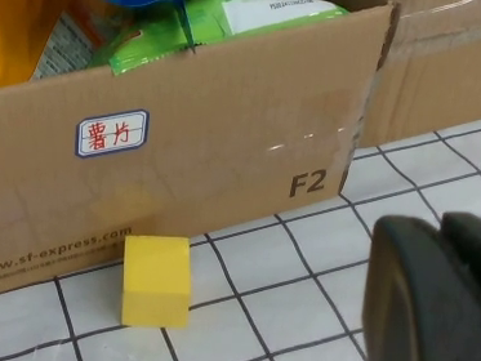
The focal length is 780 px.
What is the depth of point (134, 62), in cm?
36.7
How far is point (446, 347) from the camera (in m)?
0.077
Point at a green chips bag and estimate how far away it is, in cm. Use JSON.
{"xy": [250, 7], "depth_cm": 40.9}
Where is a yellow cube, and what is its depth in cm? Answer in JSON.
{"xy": [156, 261], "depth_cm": 42.0}
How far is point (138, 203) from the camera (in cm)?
42.9
